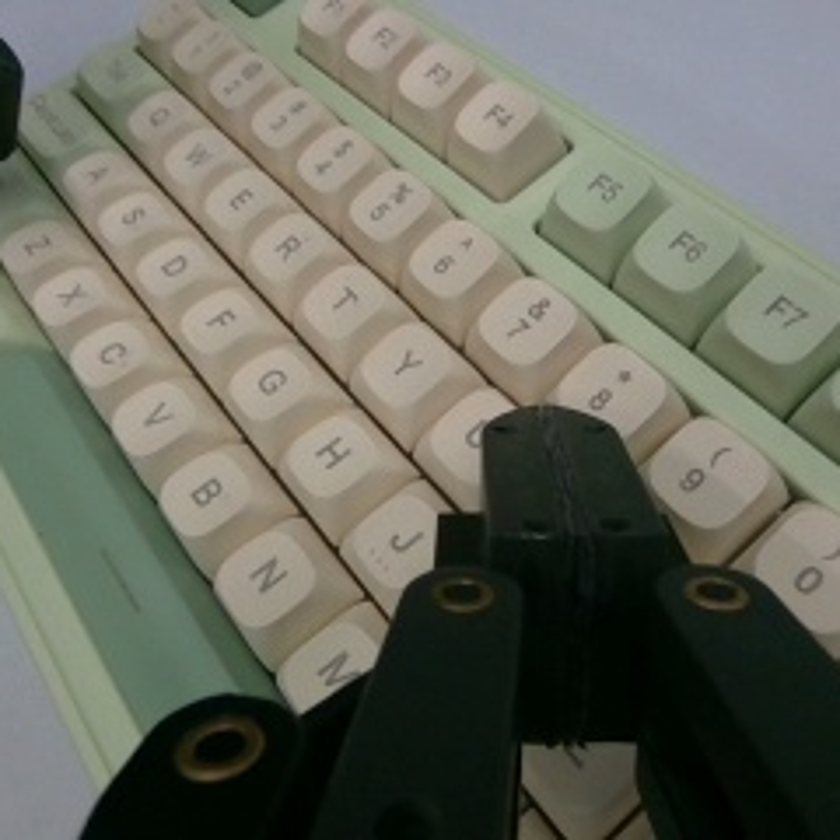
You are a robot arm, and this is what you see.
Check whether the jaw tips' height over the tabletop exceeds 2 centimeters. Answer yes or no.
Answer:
yes
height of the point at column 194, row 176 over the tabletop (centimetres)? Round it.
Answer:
around 3 centimeters
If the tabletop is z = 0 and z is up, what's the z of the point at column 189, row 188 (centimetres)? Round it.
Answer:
around 3 centimeters
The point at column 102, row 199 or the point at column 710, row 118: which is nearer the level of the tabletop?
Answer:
the point at column 710, row 118
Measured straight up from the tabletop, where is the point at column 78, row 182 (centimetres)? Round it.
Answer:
around 3 centimeters
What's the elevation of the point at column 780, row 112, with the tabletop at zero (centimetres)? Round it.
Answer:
around 0 centimeters
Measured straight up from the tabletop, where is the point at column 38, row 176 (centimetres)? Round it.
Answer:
around 3 centimeters
